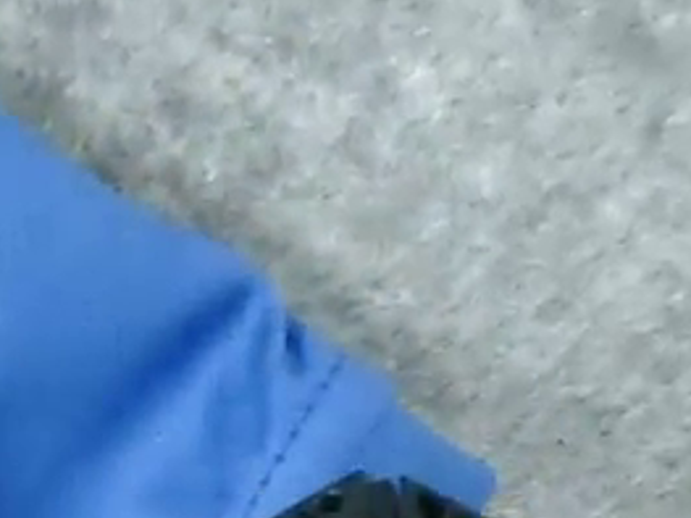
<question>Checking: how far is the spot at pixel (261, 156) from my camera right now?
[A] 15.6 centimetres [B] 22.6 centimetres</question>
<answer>A</answer>
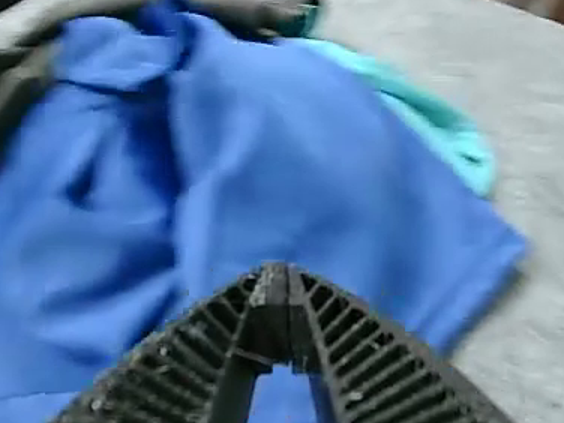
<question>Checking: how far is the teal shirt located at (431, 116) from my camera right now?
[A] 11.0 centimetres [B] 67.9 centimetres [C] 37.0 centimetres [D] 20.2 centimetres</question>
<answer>C</answer>
